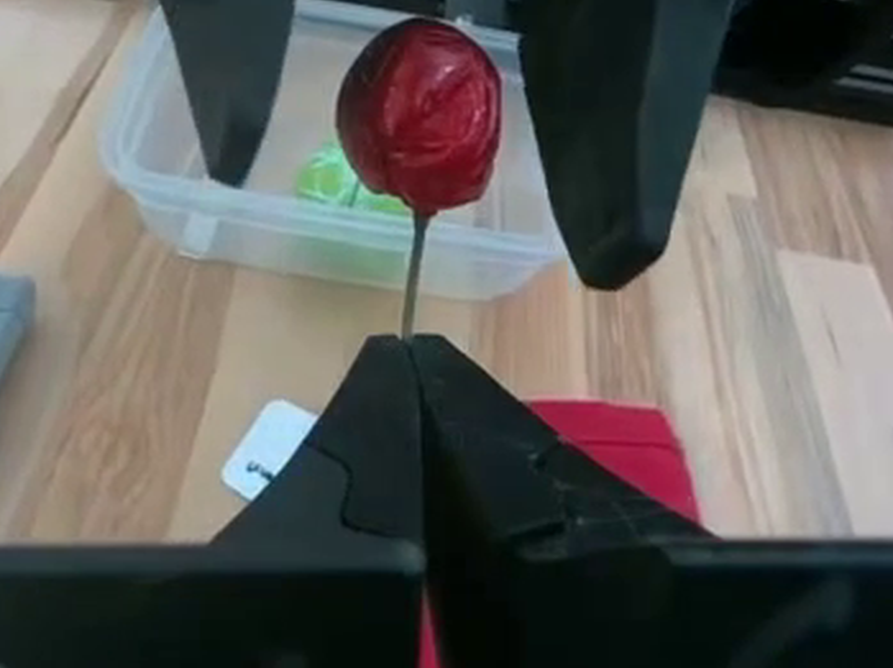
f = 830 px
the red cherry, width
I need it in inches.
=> About 0.8 in.
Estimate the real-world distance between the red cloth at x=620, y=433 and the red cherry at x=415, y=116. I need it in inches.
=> About 8.1 in.
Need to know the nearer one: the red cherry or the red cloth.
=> The red cherry.
